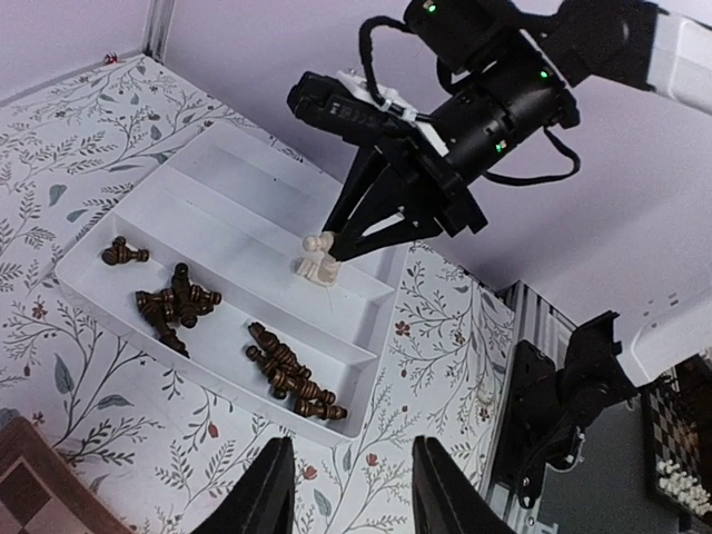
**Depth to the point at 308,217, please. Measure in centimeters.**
About 42.3 centimeters from the camera.

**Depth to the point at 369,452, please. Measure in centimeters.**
About 29.0 centimeters from the camera.

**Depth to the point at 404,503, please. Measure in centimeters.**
About 27.2 centimeters from the camera.

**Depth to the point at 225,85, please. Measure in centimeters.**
About 53.6 centimeters from the camera.

